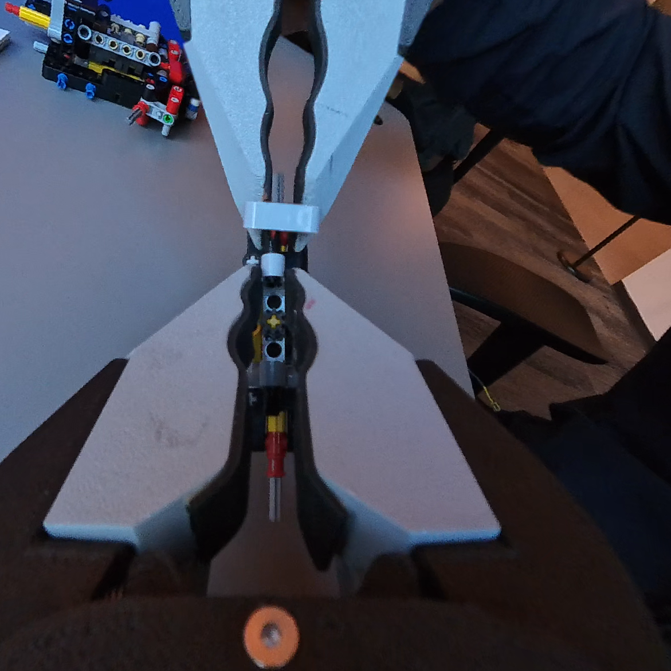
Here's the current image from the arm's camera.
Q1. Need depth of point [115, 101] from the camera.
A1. 272 millimetres

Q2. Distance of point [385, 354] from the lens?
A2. 99 millimetres

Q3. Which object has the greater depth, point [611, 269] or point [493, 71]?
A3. Point [611, 269]

